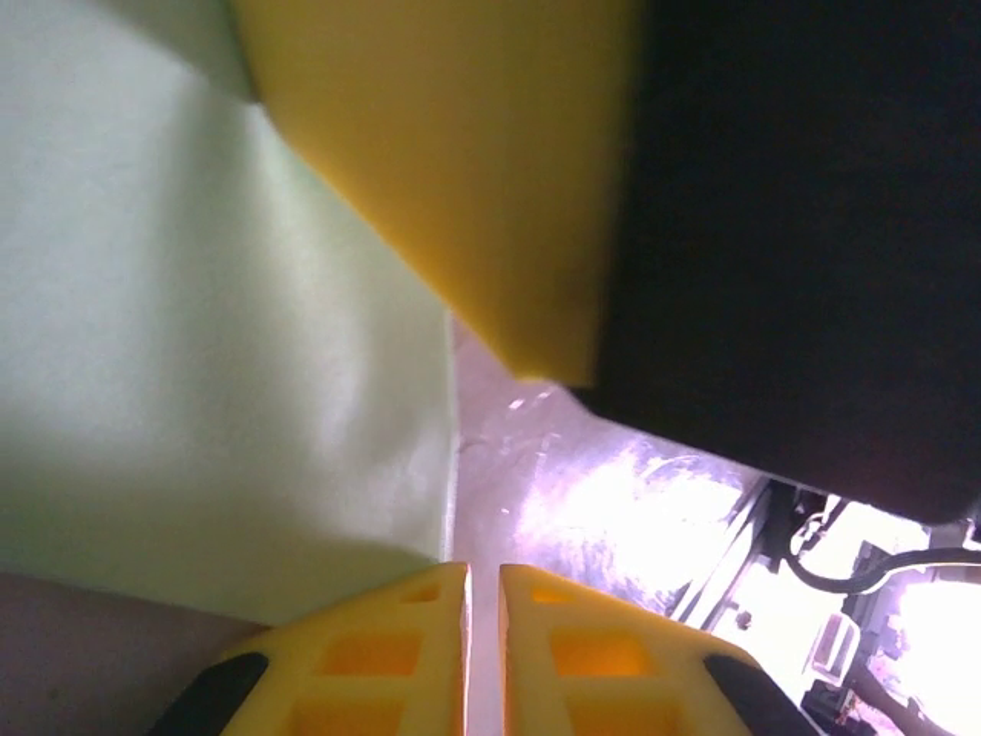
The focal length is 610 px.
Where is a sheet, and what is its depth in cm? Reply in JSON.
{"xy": [201, 339], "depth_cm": 5.6}
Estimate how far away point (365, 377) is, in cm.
7.3
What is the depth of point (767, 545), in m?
0.285
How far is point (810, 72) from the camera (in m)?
0.025
